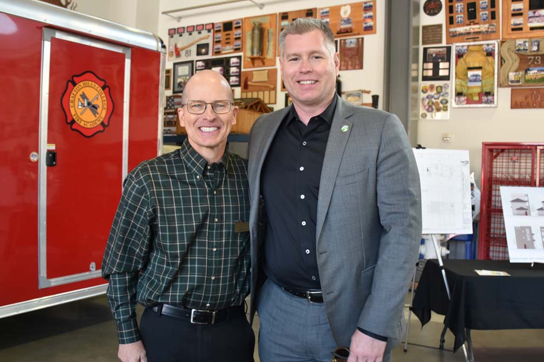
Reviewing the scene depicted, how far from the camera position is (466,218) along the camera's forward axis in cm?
410

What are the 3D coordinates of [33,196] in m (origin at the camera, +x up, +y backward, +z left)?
(-0.11, -3.55, 1.68)

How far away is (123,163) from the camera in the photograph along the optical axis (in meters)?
4.21

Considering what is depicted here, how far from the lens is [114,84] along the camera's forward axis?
13.4ft

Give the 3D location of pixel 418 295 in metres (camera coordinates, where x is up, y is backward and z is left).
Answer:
(-0.89, -3.96, -1.14)

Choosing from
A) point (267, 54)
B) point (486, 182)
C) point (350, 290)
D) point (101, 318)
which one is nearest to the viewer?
point (350, 290)

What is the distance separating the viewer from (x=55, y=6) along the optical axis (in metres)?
3.60

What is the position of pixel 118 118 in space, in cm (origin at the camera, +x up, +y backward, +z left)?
(51, -415, 127)

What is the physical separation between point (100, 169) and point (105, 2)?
4918mm

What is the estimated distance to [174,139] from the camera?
7.33 metres

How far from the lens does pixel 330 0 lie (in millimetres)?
7076

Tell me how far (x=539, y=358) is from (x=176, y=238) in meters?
3.46

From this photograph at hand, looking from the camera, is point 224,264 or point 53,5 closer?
point 224,264

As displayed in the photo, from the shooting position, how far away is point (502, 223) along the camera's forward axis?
18.6ft

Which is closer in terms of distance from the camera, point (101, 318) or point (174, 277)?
point (174, 277)

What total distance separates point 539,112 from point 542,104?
0.10m

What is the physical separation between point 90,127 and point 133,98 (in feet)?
1.61

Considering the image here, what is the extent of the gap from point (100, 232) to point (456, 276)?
2739 millimetres

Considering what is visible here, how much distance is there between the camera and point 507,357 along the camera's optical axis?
13.0ft

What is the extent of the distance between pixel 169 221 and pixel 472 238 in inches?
200

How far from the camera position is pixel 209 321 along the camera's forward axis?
5.75 ft

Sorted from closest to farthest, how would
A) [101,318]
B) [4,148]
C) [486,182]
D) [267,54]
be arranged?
1. [4,148]
2. [101,318]
3. [486,182]
4. [267,54]

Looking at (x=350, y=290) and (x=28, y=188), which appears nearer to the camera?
(x=350, y=290)
